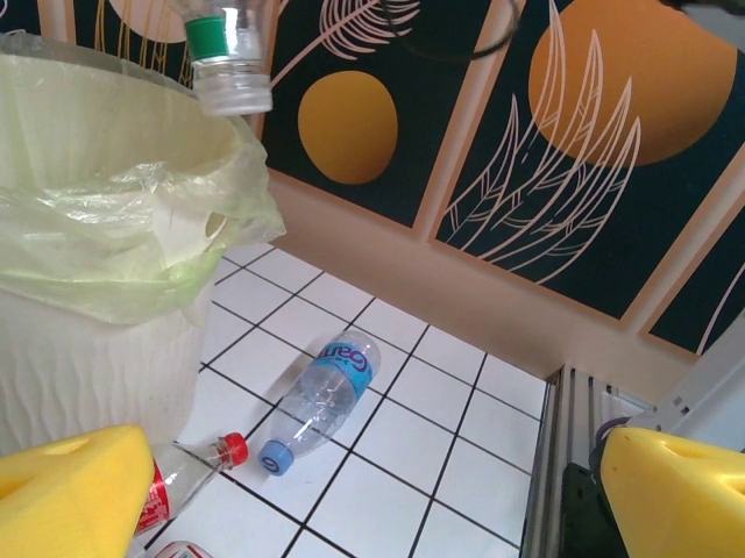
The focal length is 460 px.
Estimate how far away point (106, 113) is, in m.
0.429
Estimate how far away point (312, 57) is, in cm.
71.4
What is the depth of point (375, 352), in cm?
56.0
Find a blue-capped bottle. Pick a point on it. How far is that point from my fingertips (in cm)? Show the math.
Where the fingertips would meet: at (377, 449), depth ≈ 9.4 cm
Blue-capped bottle: at (321, 398), depth ≈ 47.8 cm
Forward = object depth − fingertip depth = 47.8 − 9.4 = 38.4 cm
Right of the fingertips ≈ -5.2 cm
Down from the fingertips ≈ 8.7 cm
Straight-line distance = √(forward² + right² + down²) = √(38.4² + (-5.2)² + 8.7²) = 39.7 cm
